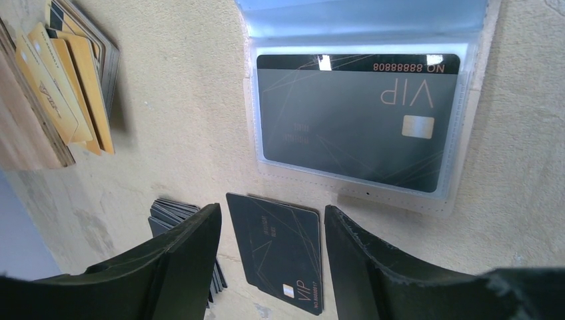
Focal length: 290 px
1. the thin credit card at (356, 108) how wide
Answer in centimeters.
approx. 5.4 centimeters
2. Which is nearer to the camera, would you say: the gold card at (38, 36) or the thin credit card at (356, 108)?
the thin credit card
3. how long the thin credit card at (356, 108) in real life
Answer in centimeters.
approx. 8.5 centimeters
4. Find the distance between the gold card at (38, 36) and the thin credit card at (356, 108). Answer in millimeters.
approx. 235 millimeters
